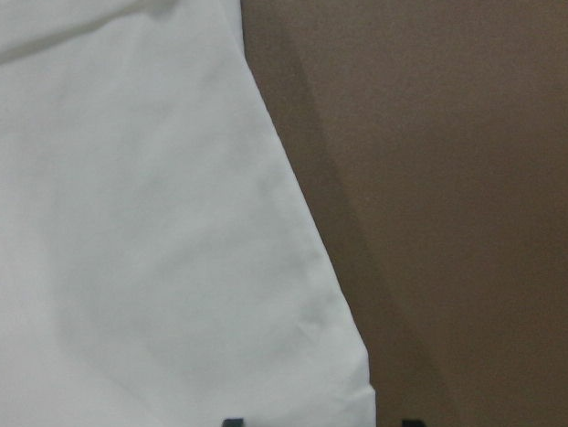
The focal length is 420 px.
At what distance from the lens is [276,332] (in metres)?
0.168

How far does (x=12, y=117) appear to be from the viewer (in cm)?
18.2

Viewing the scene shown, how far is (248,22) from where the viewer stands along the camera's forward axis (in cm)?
17.3

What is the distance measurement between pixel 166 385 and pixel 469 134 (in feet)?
0.515

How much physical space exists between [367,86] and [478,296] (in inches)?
3.64

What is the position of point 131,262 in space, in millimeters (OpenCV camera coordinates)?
(-64, 21, 176)

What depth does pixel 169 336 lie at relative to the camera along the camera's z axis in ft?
0.568

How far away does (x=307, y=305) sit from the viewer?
0.544 feet

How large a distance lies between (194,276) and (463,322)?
108mm

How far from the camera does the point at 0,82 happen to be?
0.599ft

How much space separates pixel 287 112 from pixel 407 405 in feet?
0.412

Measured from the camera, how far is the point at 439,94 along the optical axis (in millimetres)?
163

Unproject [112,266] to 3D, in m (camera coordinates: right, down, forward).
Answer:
(-0.072, 0.022, 0.177)

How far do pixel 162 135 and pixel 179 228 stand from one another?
0.127ft

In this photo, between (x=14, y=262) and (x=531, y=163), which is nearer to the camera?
(x=531, y=163)

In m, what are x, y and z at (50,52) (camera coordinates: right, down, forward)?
(-0.100, -0.069, 0.181)

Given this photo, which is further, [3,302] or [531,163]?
[3,302]

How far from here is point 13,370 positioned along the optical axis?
7.05 inches

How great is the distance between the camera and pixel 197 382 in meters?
0.172

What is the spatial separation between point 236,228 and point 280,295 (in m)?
0.032
